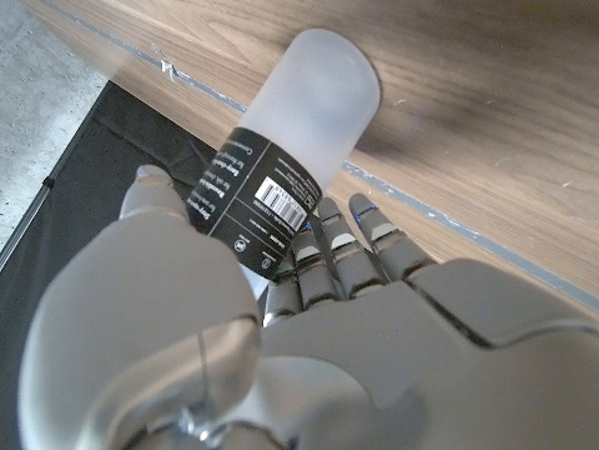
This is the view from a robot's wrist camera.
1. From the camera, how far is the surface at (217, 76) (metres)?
Around 0.280 m
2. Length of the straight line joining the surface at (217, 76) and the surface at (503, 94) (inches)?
Around 9.8 in
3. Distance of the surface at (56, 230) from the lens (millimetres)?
Around 736 mm
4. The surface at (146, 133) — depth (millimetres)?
Around 739 mm
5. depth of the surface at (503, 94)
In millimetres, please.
Around 118 mm
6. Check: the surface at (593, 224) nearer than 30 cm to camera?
Yes
